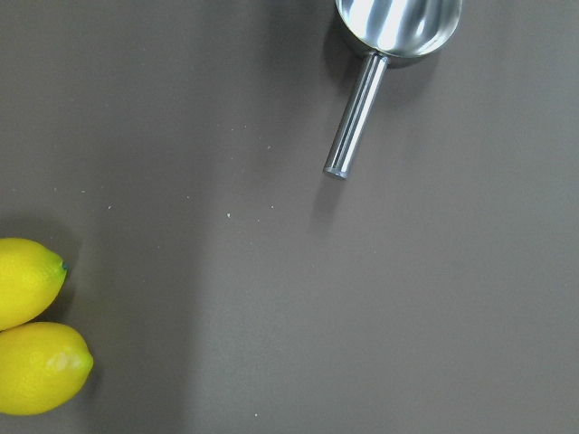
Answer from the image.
Is distance camera to the metal scoop smaller than 580 mm?
Yes.
How far back from the lens is the spot at (516, 62)? No need to be exact.
352 mm.
depth of the spot at (155, 253)
No need to be exact.
353 mm.
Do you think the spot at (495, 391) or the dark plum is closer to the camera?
Not visible.
